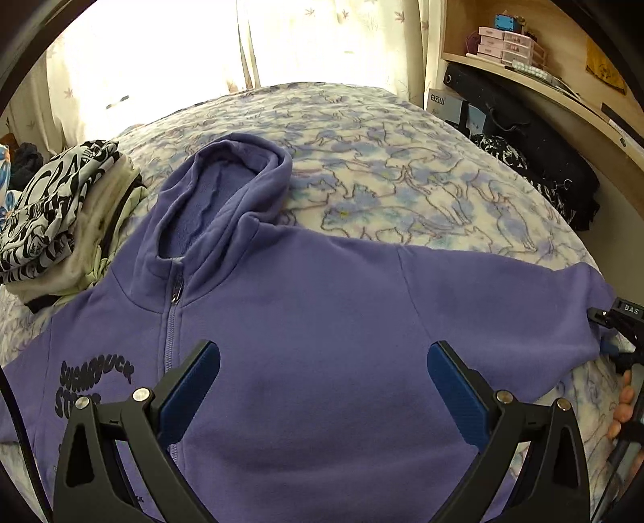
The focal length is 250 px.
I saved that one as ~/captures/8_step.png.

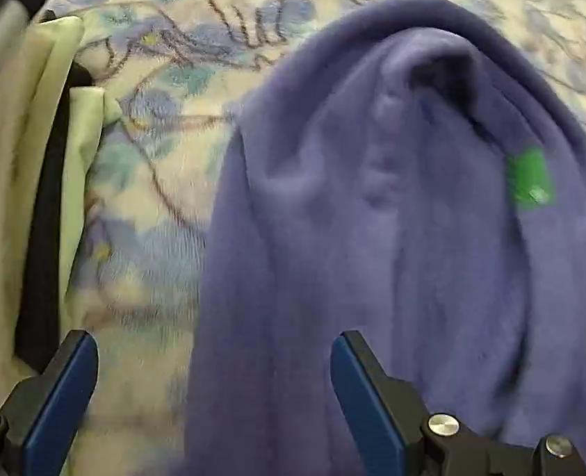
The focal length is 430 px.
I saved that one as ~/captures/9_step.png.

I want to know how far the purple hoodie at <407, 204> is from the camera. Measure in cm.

It's roughly 18.7 cm from the lens.

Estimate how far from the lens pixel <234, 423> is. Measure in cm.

About 15.4 cm from the camera.

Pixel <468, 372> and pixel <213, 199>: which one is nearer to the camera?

Pixel <468, 372> is nearer.

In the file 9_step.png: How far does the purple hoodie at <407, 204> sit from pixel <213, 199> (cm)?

It's about 9.5 cm.

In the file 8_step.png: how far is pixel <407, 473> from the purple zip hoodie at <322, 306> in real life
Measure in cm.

About 15.7 cm.

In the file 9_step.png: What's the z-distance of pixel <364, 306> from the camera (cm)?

The camera is 16.7 cm from pixel <364, 306>.

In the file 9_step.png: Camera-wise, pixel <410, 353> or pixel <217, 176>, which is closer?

Going with pixel <410, 353>.

